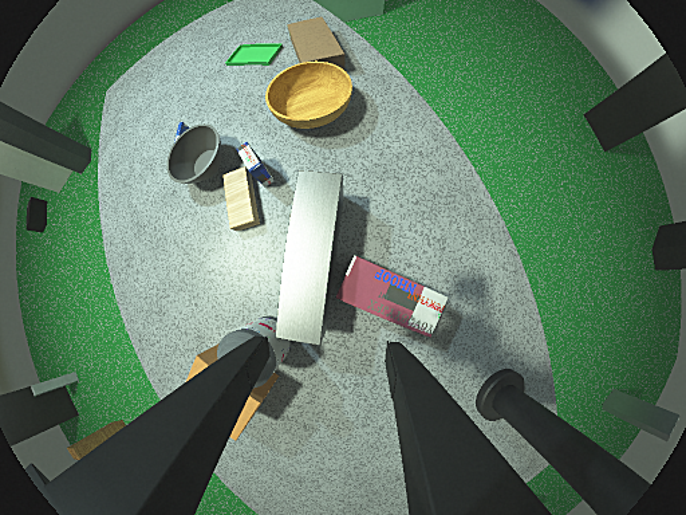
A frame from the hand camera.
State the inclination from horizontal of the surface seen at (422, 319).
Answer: Approx. 0 degrees.
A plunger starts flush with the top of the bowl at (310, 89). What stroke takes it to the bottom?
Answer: Approx. 0.041 m.
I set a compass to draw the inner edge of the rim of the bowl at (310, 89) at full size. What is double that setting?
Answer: Approx. 0.116 m.
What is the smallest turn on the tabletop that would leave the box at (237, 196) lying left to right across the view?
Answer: Approx. 75 degrees.
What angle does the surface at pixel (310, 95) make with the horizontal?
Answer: Approx. 0 degrees.
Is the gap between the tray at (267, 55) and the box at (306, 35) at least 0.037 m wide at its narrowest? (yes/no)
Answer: No.
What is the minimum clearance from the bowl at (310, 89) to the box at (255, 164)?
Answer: Approx. 0.054 m.
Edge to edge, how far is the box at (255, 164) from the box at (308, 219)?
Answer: Approx. 0.055 m.
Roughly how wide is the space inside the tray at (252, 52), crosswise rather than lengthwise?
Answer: Approx. 0.059 m.
